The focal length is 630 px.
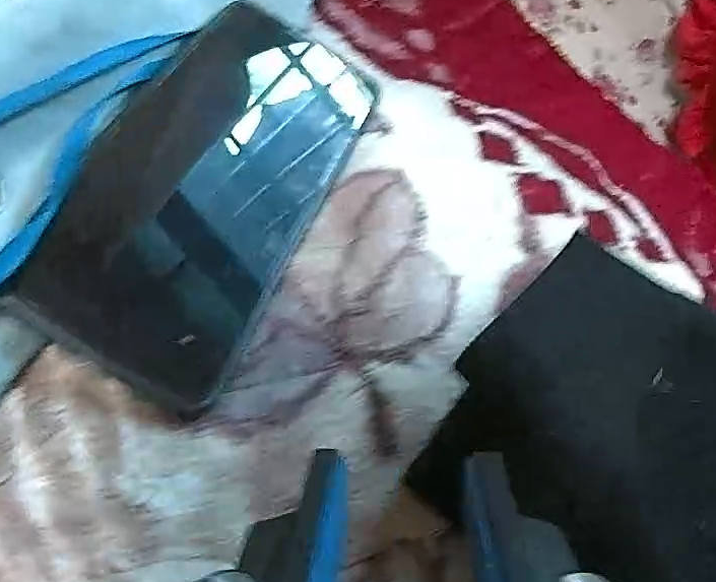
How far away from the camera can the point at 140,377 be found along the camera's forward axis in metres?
0.166

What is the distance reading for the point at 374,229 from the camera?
0.731 ft

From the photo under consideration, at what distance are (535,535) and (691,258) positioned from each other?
0.242 metres

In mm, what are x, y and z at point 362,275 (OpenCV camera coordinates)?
(1, -5, 210)

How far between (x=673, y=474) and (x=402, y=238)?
123mm

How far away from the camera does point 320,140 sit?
0.232 metres

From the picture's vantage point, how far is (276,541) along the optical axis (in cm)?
9.2

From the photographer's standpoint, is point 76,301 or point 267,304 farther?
point 267,304

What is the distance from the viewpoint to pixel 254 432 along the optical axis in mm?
173

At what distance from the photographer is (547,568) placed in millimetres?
83

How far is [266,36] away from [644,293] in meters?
0.178

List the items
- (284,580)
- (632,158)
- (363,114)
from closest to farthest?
1. (284,580)
2. (363,114)
3. (632,158)

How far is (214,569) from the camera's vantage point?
15.3 centimetres

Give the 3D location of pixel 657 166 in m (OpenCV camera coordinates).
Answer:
(0.171, -0.074, 0.327)

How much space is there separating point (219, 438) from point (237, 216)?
7.3 centimetres

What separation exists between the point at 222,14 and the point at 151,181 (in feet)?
0.285

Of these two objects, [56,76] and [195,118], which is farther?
[195,118]

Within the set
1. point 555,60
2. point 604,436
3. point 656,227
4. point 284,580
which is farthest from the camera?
point 555,60

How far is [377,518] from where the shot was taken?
16.9 centimetres

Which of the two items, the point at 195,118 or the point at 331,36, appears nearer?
the point at 195,118

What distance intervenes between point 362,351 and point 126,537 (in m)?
0.090

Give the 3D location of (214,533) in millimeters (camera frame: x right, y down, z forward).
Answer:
(-40, 65, 157)

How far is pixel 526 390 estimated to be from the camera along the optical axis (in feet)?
0.571
